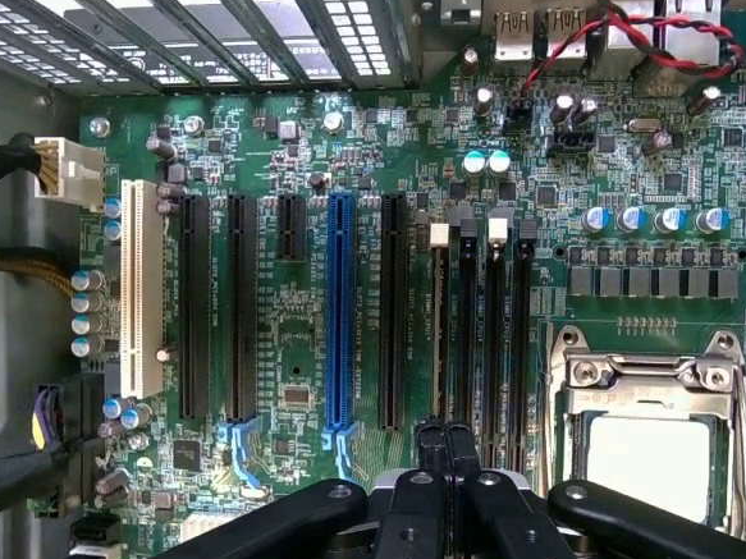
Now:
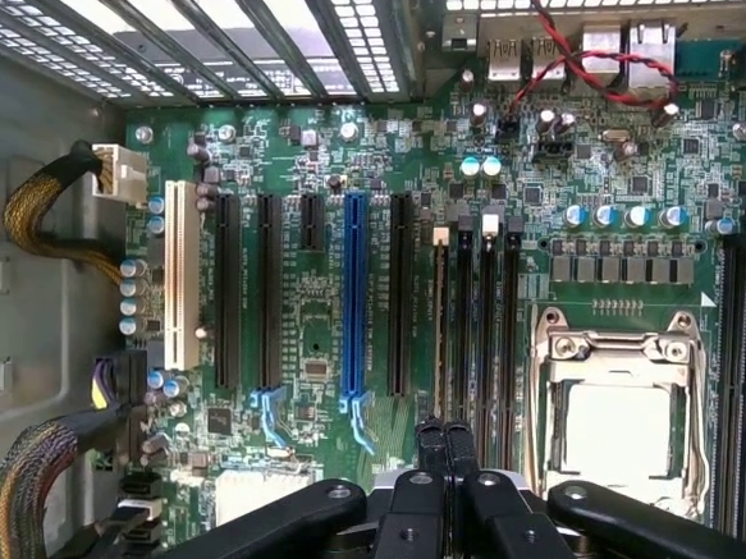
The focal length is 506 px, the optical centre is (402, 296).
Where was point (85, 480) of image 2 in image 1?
[30, 524]
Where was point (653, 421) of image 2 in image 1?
[689, 460]
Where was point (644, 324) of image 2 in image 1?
[678, 345]
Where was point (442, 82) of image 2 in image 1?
[441, 65]
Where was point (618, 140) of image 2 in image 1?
[647, 130]
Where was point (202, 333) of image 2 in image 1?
[164, 355]
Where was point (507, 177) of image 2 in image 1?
[517, 174]
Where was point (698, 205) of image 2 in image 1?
[741, 206]
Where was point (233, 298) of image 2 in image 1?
[201, 315]
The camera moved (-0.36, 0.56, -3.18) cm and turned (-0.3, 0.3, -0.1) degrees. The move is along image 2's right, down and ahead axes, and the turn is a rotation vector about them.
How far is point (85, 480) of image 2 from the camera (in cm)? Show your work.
Same point in image 1: (30, 524)
Lens distortion: small
With the camera's turn undone = (30, 524) rotated by (0.3, -0.3, 0.1) degrees = (26, 521)
Parallax in x = 26 - 85 = -59 px
Pixels from centre = 26 - 402 = -376 px
Depth = (focal length · move right - pixels from centre · move ahead) / parallax = (506 · (-0.36) - (-376) · (-3.18)) / (-59) = (-182.16 - 1195.68) / (-59) = -1377.84 / (-59) = 23.4 cm
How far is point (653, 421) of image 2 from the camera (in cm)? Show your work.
Same point in image 1: (689, 460)
Lens distortion: small
With the camera's turn undone = (689, 460) rotated by (0.3, -0.3, 0.1) degrees = (685, 457)
Parallax in y = 457 - 421 = 36 px
Pixels from centre = 457 - 296 = 161 px
Depth = (focal length · move down - pixels from centre · move ahead) / parallax = (506 · 0.56 - 161 · (-3.18)) / 36 = (283.36 - (-511.98)) / 36 = 795.34 / 36 = 22.1 cm
